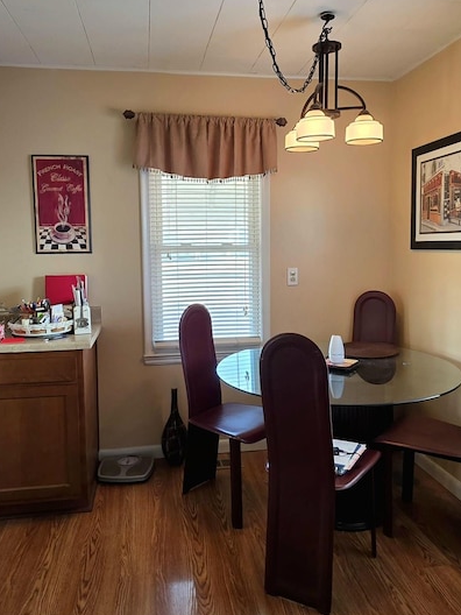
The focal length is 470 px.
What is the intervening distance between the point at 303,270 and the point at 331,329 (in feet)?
1.58

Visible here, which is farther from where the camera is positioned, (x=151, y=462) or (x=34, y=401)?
(x=151, y=462)

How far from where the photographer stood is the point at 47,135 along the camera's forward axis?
2.96m

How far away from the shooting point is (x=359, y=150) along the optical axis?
3317 millimetres

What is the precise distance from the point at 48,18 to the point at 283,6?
1.17 metres

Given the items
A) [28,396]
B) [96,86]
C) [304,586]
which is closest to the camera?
[304,586]

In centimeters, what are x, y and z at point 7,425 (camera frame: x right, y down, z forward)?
(-119, 62, 251)

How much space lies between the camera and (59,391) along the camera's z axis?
253 centimetres

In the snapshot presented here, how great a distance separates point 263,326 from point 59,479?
1.62 metres

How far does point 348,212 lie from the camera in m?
3.36

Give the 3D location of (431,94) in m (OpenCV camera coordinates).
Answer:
(1.25, -1.33, 2.87)

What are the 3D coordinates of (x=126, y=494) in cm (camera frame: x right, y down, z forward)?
(-63, 112, 286)

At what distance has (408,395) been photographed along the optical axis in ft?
6.94

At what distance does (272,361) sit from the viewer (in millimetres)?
1772

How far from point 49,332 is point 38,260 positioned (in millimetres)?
676

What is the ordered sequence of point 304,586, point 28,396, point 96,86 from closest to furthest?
point 304,586 < point 28,396 < point 96,86

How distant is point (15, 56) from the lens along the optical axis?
2748 millimetres

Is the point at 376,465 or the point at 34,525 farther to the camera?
the point at 34,525

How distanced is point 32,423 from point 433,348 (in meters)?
2.42

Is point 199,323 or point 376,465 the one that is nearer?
point 376,465

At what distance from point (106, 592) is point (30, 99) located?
9.14 ft

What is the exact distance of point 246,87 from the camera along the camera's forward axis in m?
3.14

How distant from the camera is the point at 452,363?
2.71m
